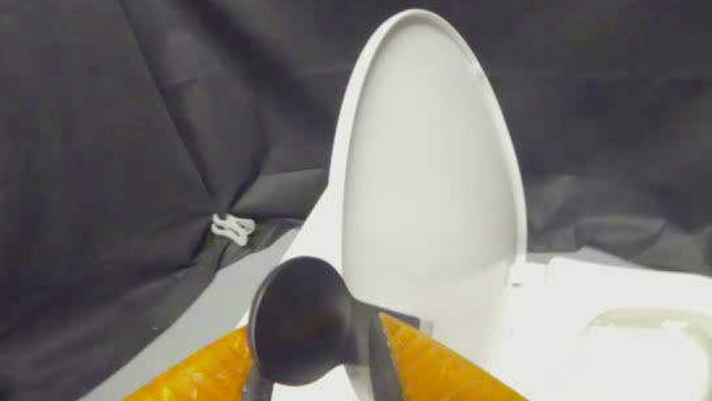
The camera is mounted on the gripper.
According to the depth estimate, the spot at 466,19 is 766 mm from the camera.
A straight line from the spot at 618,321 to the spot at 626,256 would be 667 mm long.
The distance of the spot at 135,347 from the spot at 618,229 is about 1317 mm.
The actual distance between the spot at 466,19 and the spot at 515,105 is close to 254 mm.
